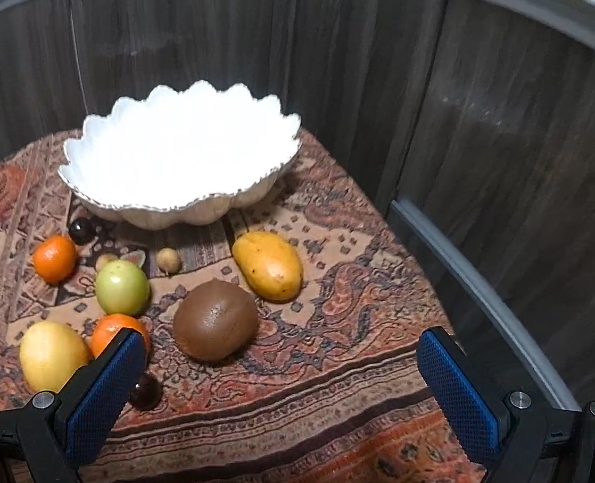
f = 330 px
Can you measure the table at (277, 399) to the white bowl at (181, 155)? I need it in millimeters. 328 millimeters
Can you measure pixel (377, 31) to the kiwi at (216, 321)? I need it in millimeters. 435 millimeters
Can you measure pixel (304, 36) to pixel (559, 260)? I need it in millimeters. 583 millimeters
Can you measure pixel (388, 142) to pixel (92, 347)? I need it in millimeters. 451 millimeters
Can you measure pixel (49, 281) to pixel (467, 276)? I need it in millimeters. 488 millimeters
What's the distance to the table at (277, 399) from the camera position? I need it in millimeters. 215 millimeters
